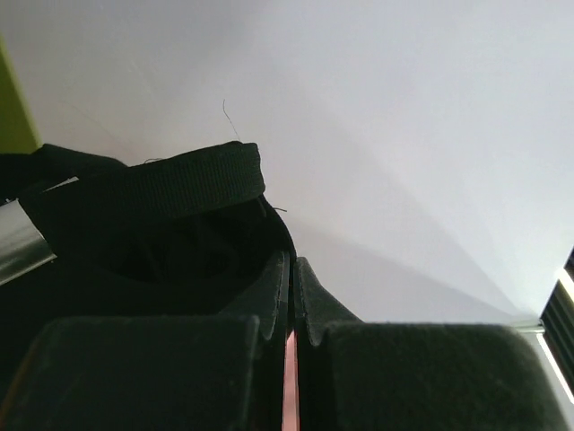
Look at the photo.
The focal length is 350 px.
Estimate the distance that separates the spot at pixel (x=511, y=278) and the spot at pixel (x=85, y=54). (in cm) roughly 93.7 centimetres
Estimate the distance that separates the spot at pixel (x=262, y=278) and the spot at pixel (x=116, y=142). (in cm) roughly 54.1 centimetres
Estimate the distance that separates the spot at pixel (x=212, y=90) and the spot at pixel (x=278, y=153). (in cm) roughly 14.0 centimetres
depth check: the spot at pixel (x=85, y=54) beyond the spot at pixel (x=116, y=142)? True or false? false
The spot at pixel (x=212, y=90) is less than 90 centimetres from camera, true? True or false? true
